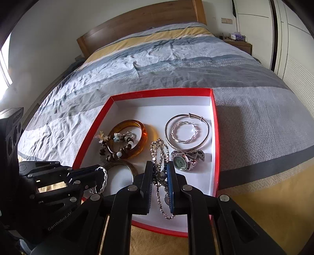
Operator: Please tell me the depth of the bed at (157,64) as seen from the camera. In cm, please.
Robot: 40.6 cm.
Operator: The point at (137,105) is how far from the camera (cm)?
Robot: 24.3 cm.
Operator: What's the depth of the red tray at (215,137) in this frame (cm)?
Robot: 13.6 cm.
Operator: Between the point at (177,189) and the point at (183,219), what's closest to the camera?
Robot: The point at (177,189).
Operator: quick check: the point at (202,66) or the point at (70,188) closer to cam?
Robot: The point at (70,188).
